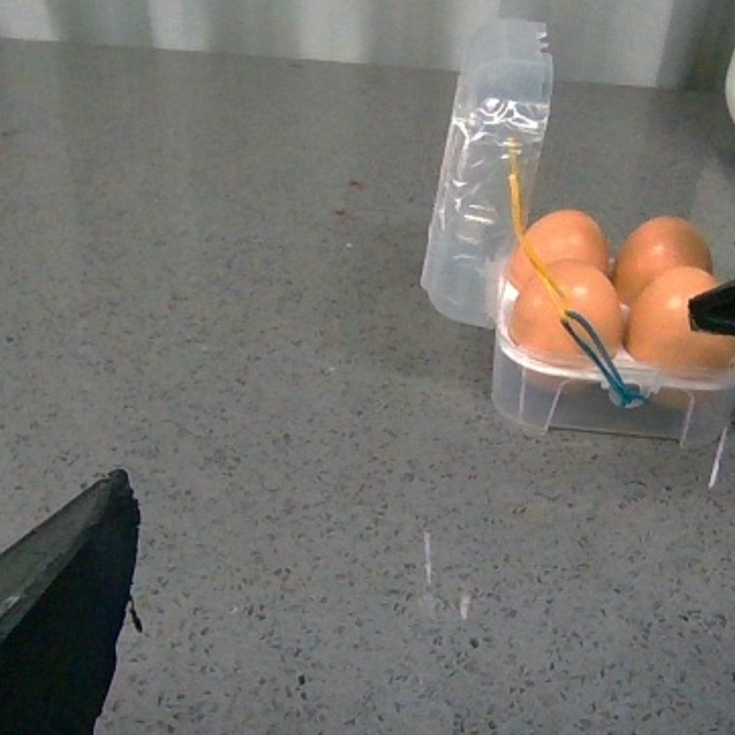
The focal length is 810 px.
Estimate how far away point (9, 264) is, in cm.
40.9
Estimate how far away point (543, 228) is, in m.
0.342
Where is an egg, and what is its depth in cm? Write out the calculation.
Location: (664, 340)
Edges: (682, 266), (682, 370)
Size in the image = 370 - 266 = 104 px
Physical size ≈ 4.0 cm
Distance = focal length * physical size / size in the image = 810 * 4.0 / 104 = 31.2 cm
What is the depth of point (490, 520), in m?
0.276
